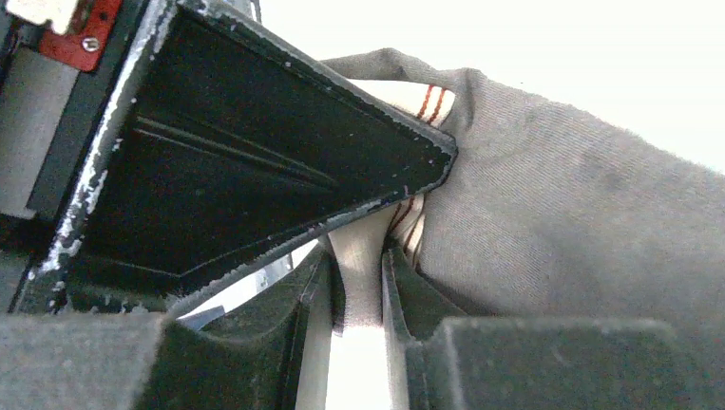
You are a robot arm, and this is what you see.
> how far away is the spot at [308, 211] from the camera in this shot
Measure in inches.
~4.1 inches
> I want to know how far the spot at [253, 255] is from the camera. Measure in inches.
~3.9 inches
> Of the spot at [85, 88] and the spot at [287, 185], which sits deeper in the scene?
The spot at [287, 185]
